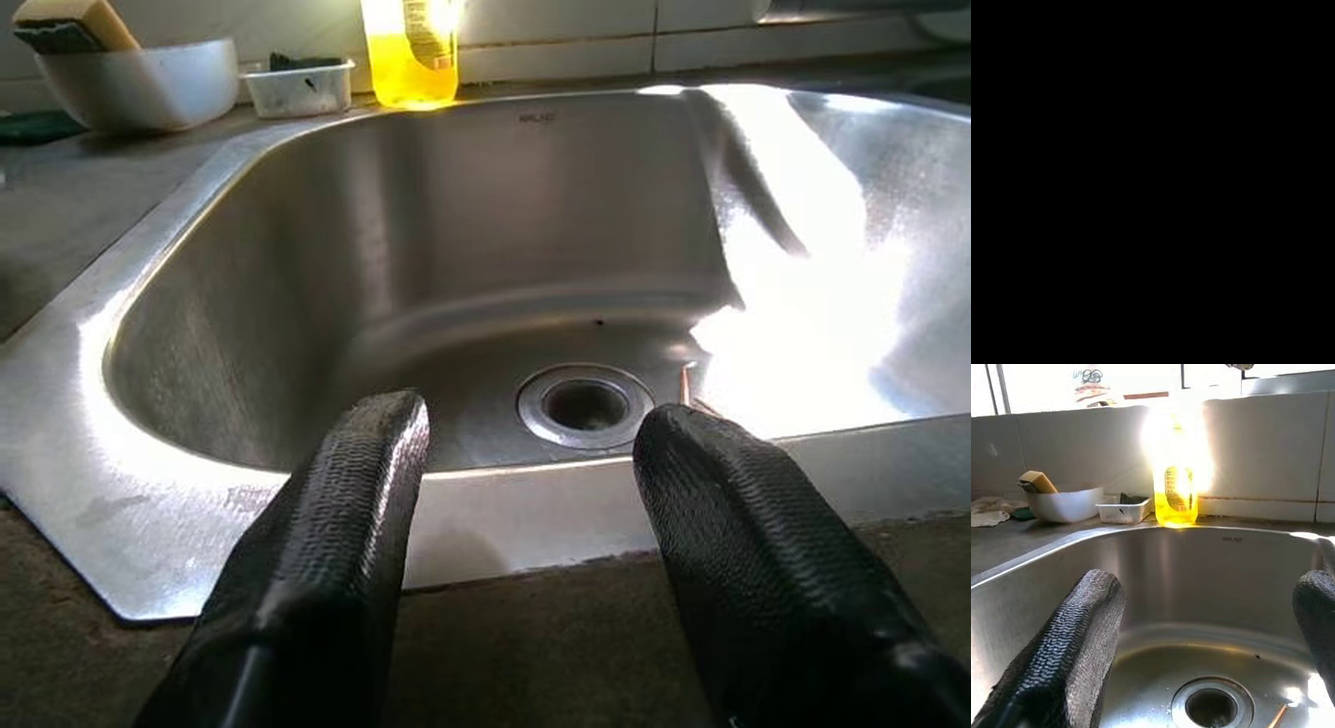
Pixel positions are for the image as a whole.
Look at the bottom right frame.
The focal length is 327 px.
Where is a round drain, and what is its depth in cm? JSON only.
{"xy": [1212, 707], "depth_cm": 42.9}
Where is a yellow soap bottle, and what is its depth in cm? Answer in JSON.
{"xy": [1175, 485], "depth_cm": 48.3}
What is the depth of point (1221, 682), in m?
0.463
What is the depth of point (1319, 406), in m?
0.442
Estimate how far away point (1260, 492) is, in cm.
51.1
